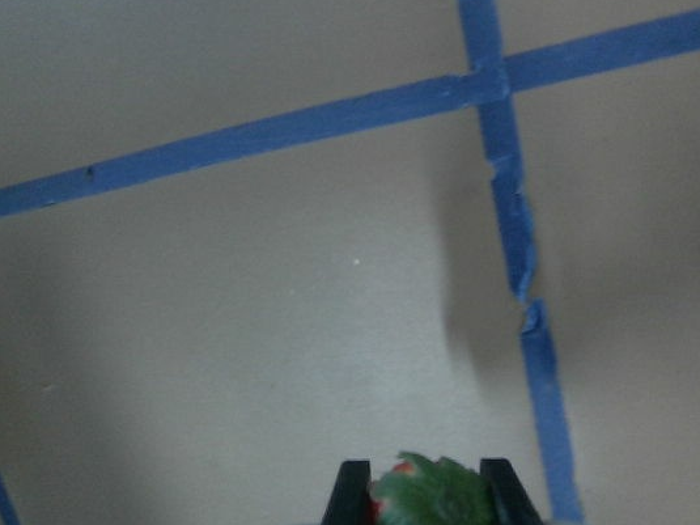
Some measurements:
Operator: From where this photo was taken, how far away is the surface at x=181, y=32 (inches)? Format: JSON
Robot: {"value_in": 7.5}
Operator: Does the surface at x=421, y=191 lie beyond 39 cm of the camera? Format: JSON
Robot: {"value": false}
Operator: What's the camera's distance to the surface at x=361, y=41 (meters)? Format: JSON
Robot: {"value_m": 0.175}
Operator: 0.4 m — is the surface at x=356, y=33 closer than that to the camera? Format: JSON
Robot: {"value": true}
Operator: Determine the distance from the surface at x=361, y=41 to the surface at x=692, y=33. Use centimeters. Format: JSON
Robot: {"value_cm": 8.6}
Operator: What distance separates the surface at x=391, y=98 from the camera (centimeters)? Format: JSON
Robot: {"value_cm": 17.6}
